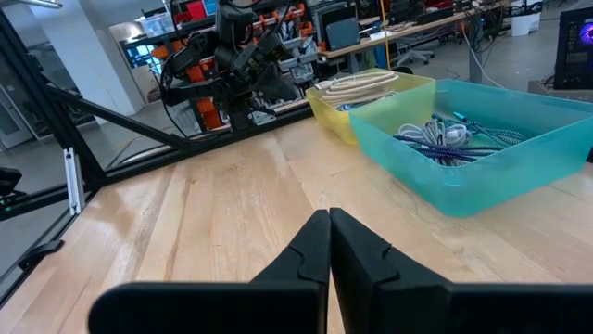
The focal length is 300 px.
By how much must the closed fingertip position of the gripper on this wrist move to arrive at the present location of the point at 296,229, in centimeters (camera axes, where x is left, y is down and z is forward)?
(1.1, 5.4, 25.5)

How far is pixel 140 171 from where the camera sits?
0.706 meters

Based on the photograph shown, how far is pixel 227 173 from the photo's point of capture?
57.1cm

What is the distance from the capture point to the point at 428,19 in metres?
2.396

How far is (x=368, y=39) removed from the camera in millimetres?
2355

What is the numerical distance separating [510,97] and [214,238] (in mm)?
434

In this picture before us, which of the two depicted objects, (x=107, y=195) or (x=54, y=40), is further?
(x=54, y=40)

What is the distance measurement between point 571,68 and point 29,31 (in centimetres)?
658.3

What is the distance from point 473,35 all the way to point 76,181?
3012 millimetres

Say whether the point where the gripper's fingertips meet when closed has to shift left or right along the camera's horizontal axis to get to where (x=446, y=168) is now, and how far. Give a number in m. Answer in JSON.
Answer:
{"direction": "right", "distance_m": 0.129}

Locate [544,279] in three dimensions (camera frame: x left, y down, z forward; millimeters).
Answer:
(-190, 85, 230)

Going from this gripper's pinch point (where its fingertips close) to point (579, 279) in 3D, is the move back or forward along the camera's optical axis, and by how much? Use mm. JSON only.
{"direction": "forward", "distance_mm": 114}

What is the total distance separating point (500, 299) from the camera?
35 millimetres

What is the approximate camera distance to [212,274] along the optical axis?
1.097 ft

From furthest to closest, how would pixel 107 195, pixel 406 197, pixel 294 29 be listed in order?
pixel 294 29
pixel 107 195
pixel 406 197

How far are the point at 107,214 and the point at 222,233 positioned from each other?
0.974ft

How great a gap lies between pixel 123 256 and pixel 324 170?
12.44 inches

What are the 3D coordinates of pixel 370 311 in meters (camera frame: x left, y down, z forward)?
(-0.015, 0.030, 0.063)

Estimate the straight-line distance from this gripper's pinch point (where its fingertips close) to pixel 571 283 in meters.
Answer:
0.233

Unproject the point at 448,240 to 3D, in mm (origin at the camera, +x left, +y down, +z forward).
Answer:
(-146, 69, 288)

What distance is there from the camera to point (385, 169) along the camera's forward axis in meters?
0.431

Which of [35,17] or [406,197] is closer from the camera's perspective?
[406,197]

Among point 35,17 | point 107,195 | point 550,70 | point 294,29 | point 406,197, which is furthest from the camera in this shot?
point 35,17

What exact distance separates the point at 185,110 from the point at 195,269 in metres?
2.667

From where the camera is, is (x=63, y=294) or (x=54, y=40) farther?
(x=54, y=40)

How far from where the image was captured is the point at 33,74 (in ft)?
1.918

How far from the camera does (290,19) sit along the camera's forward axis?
2193 millimetres
